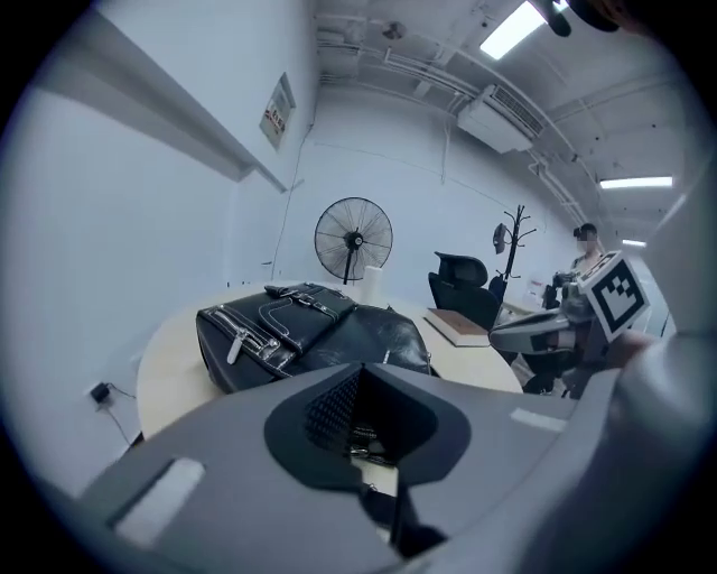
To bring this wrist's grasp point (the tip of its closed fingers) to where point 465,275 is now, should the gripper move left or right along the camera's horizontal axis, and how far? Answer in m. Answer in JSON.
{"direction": "right", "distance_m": 0.523}

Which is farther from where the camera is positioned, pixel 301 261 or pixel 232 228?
pixel 301 261

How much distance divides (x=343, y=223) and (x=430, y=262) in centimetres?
108.8

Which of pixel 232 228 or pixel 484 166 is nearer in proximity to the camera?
pixel 232 228

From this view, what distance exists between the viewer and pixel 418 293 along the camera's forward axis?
1898mm

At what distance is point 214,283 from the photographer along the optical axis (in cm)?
91.4

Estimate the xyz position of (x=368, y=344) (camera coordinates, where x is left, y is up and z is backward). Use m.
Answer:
(-0.014, -0.088, -0.243)

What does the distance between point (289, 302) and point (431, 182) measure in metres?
2.152

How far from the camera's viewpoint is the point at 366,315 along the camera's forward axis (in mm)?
327

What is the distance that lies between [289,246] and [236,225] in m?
0.618

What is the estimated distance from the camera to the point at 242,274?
1203 millimetres

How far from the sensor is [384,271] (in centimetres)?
180.3

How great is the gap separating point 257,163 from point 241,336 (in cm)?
129.4

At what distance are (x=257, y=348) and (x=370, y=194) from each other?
71.87 inches

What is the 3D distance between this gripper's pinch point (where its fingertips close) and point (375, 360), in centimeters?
11.5

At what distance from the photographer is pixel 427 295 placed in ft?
6.290

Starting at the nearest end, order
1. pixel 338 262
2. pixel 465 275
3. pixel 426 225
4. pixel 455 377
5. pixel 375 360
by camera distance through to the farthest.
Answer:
pixel 375 360, pixel 455 377, pixel 465 275, pixel 338 262, pixel 426 225

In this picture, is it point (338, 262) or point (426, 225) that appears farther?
point (426, 225)

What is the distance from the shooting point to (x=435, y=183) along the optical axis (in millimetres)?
1716

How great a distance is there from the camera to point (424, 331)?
53.8cm

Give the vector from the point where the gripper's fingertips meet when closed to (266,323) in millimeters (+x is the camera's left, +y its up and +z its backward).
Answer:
(109, 12, -60)

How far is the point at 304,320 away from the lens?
0.205 metres

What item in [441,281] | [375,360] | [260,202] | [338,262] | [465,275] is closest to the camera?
[375,360]

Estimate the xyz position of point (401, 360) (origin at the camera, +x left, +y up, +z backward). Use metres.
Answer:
(-0.064, -0.111, -0.235)

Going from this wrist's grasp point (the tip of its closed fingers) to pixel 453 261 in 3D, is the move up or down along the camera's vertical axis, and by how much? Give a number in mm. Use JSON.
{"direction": "up", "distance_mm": 175}

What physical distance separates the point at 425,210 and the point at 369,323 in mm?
1872

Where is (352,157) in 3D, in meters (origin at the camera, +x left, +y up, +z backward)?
(0.065, 1.370, -1.550)
